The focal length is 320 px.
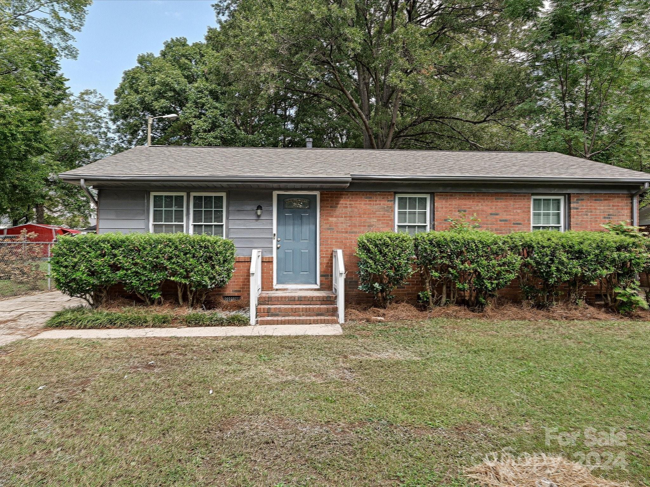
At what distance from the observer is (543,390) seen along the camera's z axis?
349 cm

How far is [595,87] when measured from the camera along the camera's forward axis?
13.8m

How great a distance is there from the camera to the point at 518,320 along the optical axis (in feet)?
20.9

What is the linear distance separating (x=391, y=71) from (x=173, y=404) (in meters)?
16.5

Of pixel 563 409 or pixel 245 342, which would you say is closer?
pixel 563 409

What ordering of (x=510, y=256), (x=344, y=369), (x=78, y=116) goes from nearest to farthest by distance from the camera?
(x=344, y=369) < (x=510, y=256) < (x=78, y=116)

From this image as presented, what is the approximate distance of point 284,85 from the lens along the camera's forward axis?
54.4 feet

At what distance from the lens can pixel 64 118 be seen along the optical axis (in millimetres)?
22594

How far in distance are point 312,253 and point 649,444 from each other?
233 inches

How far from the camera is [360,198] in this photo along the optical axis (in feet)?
24.9

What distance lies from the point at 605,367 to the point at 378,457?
356 cm

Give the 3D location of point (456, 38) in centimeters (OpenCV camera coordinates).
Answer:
(713, -1110, 1748)

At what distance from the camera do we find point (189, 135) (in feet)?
64.3

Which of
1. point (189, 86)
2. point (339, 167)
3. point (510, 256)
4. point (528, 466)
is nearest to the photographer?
point (528, 466)

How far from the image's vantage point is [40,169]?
1808cm

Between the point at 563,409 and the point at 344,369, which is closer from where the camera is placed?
the point at 563,409

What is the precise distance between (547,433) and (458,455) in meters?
0.90

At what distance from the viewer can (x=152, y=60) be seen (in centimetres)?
2020

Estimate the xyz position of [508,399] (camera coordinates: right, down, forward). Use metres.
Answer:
(1.87, 1.60, 3.29)

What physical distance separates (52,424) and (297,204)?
18.4 feet

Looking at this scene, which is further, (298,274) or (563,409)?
(298,274)

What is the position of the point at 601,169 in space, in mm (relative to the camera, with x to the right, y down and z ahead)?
(7065, -1887, 8250)

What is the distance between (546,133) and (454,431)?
16.9 m
